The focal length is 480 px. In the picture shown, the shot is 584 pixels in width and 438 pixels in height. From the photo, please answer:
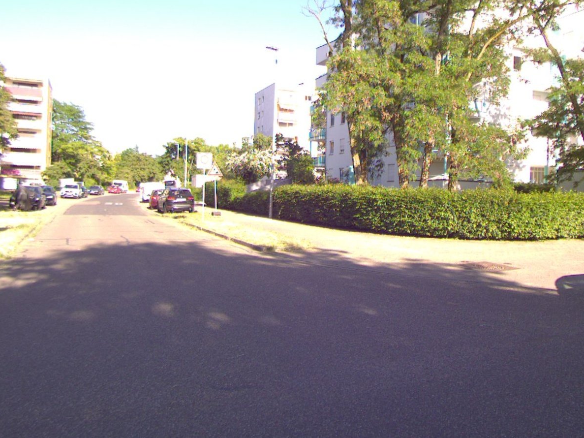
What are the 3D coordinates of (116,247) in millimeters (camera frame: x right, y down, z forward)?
(-4372, 682, 12221)

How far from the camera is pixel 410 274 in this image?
31.1ft

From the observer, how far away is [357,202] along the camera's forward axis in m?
17.7

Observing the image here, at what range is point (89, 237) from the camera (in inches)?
565

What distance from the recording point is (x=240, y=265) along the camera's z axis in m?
9.92

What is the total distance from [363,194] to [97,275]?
1095 cm

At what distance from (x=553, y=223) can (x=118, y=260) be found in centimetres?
1344

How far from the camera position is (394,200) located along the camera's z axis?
53.5 feet

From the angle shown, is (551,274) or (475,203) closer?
(551,274)

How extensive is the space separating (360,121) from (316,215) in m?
4.34

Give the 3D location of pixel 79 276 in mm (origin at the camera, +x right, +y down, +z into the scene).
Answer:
(-3613, 930, 8376)

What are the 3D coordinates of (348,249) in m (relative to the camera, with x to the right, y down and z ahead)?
(1.49, 0.78, 12.83)

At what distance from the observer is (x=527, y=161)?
39.9m

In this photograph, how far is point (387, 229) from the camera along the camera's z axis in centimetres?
1726

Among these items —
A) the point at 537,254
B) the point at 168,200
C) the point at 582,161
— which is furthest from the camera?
the point at 168,200

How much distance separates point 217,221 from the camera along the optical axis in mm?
20145

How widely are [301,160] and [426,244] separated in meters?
30.0

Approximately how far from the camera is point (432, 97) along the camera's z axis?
21.7 metres

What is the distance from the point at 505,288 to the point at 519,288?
261 millimetres

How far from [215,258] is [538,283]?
6.55 m

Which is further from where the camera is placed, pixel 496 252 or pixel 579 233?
pixel 579 233

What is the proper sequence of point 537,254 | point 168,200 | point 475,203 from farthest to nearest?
1. point 168,200
2. point 475,203
3. point 537,254

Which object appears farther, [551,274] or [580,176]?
[580,176]
